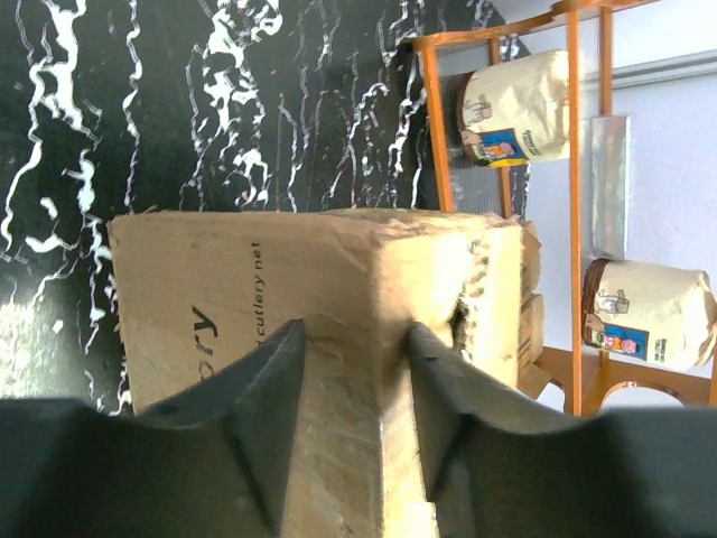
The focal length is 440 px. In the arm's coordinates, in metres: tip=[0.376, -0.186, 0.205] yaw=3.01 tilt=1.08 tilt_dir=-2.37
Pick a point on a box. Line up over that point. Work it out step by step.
Box: pixel (210, 280)
Going straight down, the gripper lands at: (122, 279)
Error right in the picture ≈ -0.012 m (as if seen from straight overhead; perspective puts the point's pixel right of the landing spot)
Error up in the picture ≈ 0.012 m
Picture right, in the arm's axes = (cos(yaw), sin(yaw)) = (cos(3.01), sin(3.01)) = (-0.991, 0.131)
Picture up, in the arm's axes = (-sin(yaw), cos(yaw)) = (-0.131, -0.991)
Move = error right × picture right + error up × picture up = -0.012 × (-0.991, 0.131) + 0.012 × (-0.131, -0.991) = (0.010, -0.013) m
Goal = tip + move = (0.376, -0.186) + (0.010, -0.013) = (0.386, -0.199) m
Length of the move = √(0.010² + (-0.013)²) = 0.016 m
Lined up already (within 0.02 m)? 0.016 < 0.02, so yes
